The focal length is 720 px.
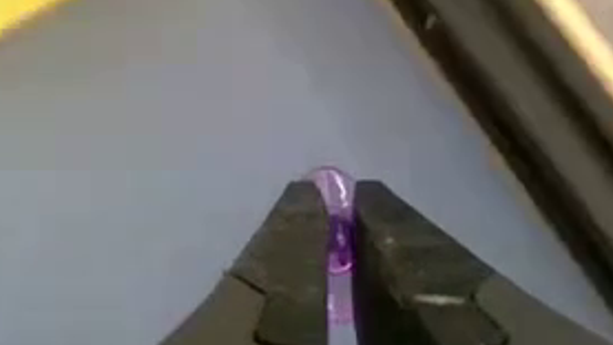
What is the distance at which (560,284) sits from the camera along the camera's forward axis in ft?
0.521

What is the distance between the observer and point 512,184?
16.2 centimetres

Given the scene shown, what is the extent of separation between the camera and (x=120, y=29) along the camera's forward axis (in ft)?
0.526

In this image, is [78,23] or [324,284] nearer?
[324,284]

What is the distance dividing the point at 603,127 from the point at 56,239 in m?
0.116

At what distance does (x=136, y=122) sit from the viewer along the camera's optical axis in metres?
0.157

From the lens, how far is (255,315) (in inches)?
2.68

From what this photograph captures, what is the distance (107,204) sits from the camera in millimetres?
154

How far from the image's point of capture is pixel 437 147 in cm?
16.2

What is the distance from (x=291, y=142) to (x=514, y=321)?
0.316ft

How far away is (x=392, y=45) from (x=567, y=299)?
2.61 inches

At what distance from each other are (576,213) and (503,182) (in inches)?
0.63

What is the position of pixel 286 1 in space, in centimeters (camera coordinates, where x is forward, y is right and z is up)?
(16.5, -0.5, 4.0)

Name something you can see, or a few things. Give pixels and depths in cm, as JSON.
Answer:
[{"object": "small purple trinket", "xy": [341, 224], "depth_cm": 9.4}]

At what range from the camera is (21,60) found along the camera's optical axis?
0.157 metres

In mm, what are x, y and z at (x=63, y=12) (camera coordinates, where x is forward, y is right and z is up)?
(160, -56, 37)

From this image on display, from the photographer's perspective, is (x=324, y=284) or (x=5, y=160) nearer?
(x=324, y=284)
